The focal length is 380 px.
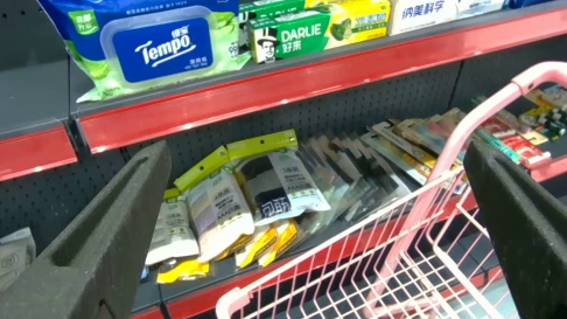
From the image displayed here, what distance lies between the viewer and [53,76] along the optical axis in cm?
47.5

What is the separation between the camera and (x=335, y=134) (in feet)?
3.278

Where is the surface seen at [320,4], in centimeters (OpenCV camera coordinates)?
(5.1, -20.9, 52.0)

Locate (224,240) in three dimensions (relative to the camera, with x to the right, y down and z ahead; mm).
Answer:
(-113, 157, 750)

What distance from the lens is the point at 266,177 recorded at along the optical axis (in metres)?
0.783

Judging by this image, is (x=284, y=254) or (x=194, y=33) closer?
(x=194, y=33)

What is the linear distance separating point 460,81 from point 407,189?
1.139 feet

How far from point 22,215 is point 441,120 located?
1020 mm

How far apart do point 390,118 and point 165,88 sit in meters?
0.736

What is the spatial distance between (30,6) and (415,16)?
0.573 metres

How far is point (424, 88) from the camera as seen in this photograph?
1.012 metres

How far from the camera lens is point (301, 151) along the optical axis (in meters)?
0.872

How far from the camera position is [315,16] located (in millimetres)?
479

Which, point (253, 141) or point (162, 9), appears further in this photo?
point (253, 141)

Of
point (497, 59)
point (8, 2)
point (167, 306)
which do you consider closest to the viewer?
point (8, 2)

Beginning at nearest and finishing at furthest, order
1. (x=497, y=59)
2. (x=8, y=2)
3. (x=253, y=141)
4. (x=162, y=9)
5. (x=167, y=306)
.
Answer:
(x=162, y=9), (x=8, y=2), (x=167, y=306), (x=253, y=141), (x=497, y=59)

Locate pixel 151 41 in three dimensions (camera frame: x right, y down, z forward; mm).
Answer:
(-132, -118, 387)

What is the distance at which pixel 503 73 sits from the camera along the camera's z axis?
110.2cm

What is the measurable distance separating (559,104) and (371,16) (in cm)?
74.9

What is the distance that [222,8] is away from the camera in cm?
40.6

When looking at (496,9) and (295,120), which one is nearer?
(496,9)

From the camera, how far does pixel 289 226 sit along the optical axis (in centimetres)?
77.1

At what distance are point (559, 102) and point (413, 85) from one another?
14.87 inches
